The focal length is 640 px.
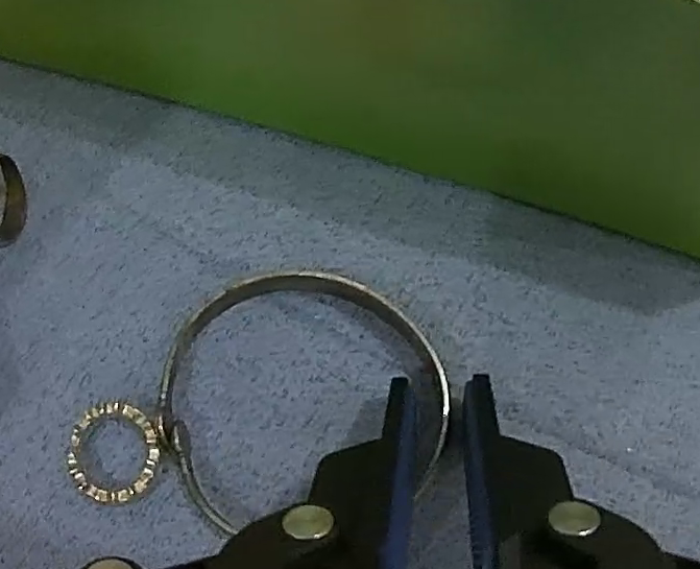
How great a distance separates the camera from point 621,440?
0.126 m

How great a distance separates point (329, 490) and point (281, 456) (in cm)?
3.9

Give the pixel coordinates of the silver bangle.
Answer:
(291,281)

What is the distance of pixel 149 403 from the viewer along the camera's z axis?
5.31 inches

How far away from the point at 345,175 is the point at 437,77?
0.042m

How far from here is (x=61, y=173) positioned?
162 millimetres

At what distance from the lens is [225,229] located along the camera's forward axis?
0.499 ft

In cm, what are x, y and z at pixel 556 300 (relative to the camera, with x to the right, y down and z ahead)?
(4.6, 0.4, 14.0)

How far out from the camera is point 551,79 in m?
0.110

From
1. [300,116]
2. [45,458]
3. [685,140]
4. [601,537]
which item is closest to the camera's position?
[601,537]

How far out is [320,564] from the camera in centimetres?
7.7

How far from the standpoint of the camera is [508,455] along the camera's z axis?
95 mm

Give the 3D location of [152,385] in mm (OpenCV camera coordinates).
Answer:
(-44, 23, 137)

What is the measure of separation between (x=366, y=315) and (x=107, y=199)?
74 mm

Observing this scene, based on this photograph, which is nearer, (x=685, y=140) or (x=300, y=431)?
(x=685, y=140)

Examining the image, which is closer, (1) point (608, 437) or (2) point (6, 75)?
(1) point (608, 437)

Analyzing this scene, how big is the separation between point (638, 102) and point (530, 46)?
2.3 cm

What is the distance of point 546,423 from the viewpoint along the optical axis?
0.423 ft
